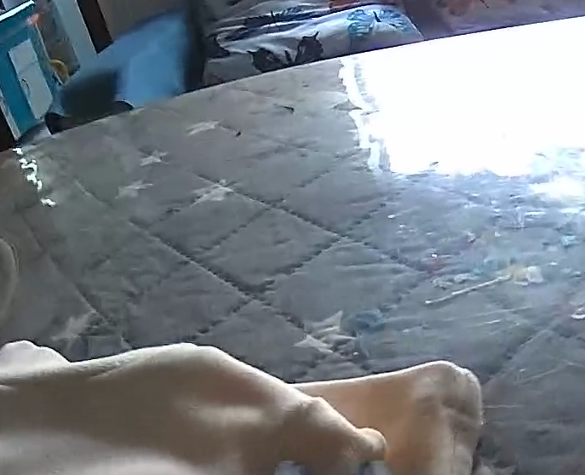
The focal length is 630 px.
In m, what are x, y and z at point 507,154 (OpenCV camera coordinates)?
(0.109, -0.045, 0.307)

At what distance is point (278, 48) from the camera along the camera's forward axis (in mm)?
1585

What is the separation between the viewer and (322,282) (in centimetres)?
25.7

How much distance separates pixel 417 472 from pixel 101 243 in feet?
0.819

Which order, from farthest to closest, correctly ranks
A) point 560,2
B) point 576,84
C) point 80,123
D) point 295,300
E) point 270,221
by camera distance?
point 560,2, point 80,123, point 576,84, point 270,221, point 295,300

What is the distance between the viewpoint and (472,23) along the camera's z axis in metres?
1.611

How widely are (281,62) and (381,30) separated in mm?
265

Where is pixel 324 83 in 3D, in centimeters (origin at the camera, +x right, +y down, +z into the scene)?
(2.3, -11.7, 46.7)

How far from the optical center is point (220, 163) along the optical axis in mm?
393

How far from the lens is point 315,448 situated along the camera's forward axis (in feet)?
0.473

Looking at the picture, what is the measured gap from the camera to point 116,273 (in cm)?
31.3

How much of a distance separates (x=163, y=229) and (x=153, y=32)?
4.802ft

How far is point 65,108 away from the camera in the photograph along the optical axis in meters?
1.359

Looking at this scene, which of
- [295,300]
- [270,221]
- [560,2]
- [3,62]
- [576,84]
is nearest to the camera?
[295,300]

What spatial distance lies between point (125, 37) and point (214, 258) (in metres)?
1.572

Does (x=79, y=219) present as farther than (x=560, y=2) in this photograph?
No

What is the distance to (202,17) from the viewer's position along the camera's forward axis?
5.941 feet

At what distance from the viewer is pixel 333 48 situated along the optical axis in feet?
5.102

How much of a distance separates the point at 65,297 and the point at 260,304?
0.383 feet

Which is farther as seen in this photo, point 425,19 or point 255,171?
point 425,19

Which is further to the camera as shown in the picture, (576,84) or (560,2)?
(560,2)

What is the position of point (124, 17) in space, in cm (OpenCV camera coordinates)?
(-58.7, -78.1, 205.6)

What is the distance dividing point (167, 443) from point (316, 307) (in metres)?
0.098
